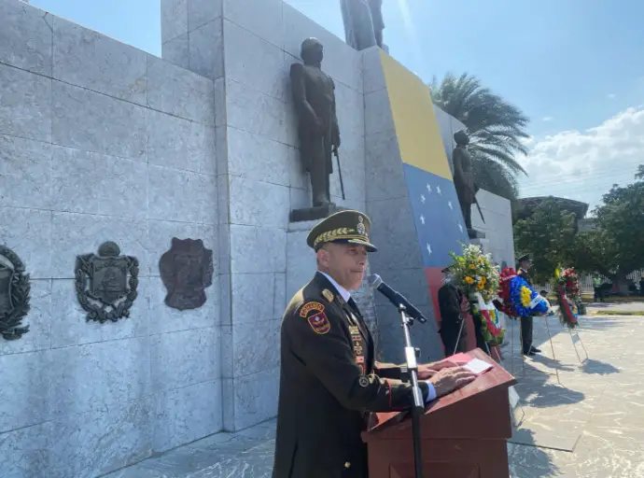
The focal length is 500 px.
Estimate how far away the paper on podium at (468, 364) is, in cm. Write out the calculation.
Opposite edges: (447, 358), (492, 367)
True size across the view ~ 18.3 cm
Size in pixels = sqrt((492 - 447)**2 + (367 - 358)**2) = 46 px
Distance = focal length * true size / size in pixels = 500 * 18.3 / 46 = 198.9 cm
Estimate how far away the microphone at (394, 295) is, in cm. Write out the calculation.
Opposite edges: (370, 276), (424, 322)
True size across the view ~ 35.0 cm
Size in pixels = sqrt((424 - 370)**2 + (322 - 276)**2) = 71 px
Distance = focal length * true size / size in pixels = 500 * 35.0 / 71 = 246.5 cm
